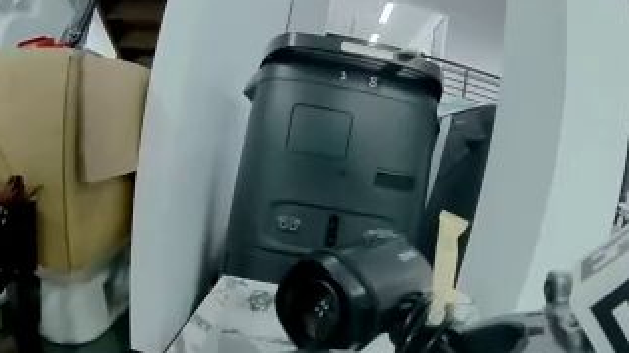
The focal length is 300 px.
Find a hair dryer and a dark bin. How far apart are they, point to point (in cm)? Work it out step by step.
Hair dryer: pixel (352, 292), depth ≈ 16.1 cm
Dark bin: pixel (344, 173), depth ≈ 76.2 cm
Difference in the image plane ≈ 15.1 cm
Depth difference = 76.2 - 16.1 = 60.1 cm
Straight-line distance = sqrt(difference in the image plane^2 + depth difference^2) = sqrt(15.1^2 + 60.1^2) = 62.0 cm
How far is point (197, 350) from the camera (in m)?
0.278
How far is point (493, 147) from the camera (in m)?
0.655
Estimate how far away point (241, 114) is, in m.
1.230
